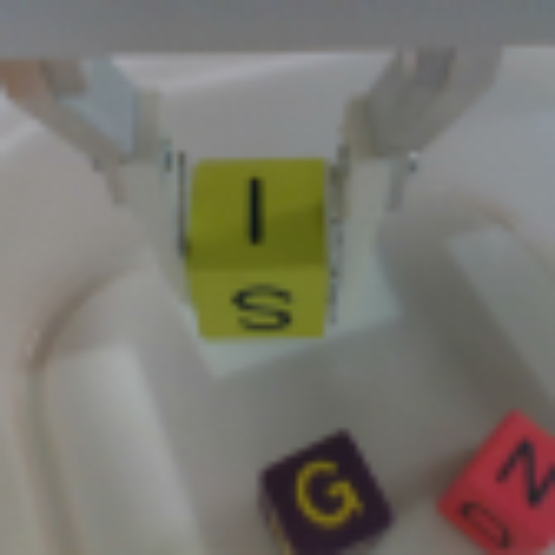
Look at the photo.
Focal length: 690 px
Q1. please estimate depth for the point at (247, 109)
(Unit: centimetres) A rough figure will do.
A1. From the viewpoint of this photo, the point at (247, 109) is 28 cm away.

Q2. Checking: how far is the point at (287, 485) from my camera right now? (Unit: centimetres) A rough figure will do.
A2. The depth of the point at (287, 485) is 23 cm.

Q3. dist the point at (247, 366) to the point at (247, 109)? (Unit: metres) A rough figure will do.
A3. Going straight from the point at (247, 366) to the point at (247, 109) covers 0.10 m.

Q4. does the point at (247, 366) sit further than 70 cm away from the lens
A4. no

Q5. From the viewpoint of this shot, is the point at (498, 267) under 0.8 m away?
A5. yes

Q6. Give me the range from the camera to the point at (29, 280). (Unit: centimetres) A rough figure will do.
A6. The depth of the point at (29, 280) is 27 cm.

